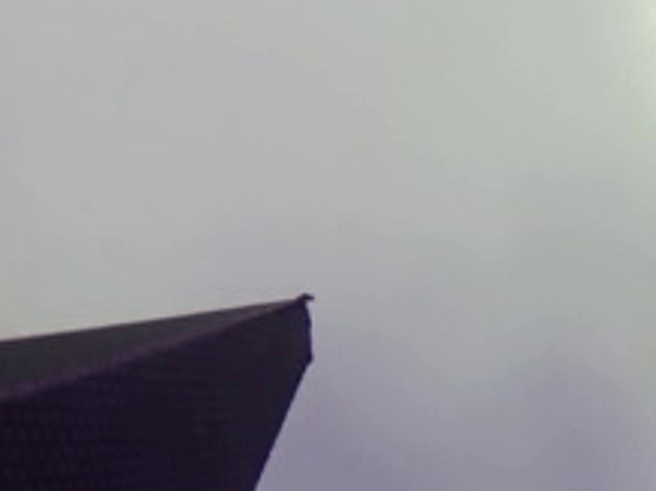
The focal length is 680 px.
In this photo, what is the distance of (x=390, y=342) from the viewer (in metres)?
0.20

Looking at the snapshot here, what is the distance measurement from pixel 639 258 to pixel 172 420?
146 mm

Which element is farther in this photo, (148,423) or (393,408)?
(393,408)

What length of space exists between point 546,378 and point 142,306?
0.446 feet

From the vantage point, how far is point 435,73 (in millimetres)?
195

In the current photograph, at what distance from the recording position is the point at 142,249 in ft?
0.76

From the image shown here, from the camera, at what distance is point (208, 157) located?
8.70 inches

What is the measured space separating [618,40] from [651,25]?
0.01m

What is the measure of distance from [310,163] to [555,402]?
0.10 meters

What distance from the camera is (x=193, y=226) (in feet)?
0.73

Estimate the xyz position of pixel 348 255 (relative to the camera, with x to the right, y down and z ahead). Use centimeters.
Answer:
(0.6, 0.3, 20.7)

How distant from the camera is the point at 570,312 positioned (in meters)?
0.19

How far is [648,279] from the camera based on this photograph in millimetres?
179

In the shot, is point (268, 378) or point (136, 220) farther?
point (136, 220)

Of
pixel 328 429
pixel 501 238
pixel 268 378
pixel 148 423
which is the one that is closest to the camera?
pixel 148 423

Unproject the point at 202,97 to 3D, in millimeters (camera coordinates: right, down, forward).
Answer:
(-43, -47, 221)

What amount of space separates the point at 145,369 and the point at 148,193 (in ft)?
0.53

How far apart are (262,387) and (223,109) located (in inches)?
5.21

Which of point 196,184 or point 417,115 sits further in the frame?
point 196,184

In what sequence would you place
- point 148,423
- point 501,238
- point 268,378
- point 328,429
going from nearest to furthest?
1. point 148,423
2. point 268,378
3. point 501,238
4. point 328,429

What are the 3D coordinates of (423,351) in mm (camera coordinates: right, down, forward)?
(28, 32, 202)

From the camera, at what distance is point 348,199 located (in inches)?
8.11

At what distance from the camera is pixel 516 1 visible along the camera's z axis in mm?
186
